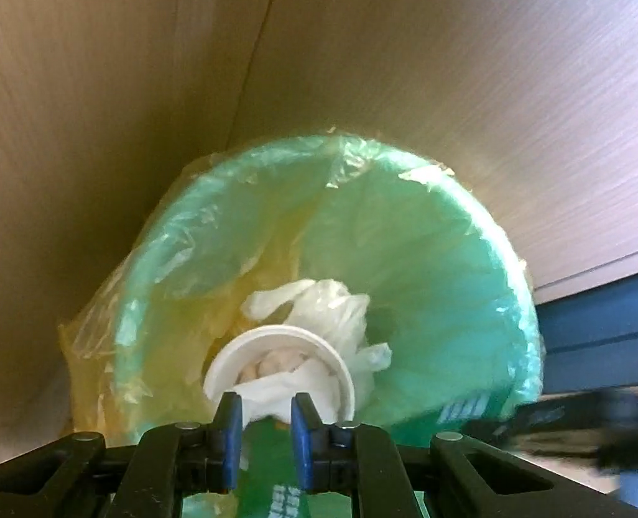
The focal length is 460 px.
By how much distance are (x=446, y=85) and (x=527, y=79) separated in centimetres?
5.9

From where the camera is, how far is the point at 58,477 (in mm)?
67

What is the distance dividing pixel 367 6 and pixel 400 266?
0.227 metres

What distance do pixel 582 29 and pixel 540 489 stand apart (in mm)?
236

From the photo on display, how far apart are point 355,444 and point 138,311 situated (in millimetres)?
203

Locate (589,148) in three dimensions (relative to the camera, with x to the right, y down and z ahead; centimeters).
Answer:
(18.2, -7.6, 26.6)

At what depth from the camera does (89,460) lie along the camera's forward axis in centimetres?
7.7

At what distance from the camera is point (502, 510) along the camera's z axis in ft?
0.208

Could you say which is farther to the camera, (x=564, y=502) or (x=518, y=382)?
(x=518, y=382)

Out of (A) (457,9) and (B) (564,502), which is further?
(A) (457,9)

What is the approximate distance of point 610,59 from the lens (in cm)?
20.4

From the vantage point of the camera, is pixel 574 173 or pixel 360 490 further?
pixel 574 173

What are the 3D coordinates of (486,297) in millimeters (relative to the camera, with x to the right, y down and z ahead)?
(145, 31, 381)

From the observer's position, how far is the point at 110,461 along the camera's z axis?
81mm

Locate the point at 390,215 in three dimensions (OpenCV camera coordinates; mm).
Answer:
(57, -34, 365)

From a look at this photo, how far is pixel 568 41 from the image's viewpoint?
21.4cm

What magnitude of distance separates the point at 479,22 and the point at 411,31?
0.048m

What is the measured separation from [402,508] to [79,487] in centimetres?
5.8

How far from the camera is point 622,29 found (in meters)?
0.185

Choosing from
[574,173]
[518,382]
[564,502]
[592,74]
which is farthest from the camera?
[518,382]

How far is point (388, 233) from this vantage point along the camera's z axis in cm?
38.4

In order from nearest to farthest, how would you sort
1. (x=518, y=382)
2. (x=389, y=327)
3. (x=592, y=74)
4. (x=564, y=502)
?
(x=564, y=502) → (x=592, y=74) → (x=518, y=382) → (x=389, y=327)

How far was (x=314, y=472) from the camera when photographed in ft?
0.320
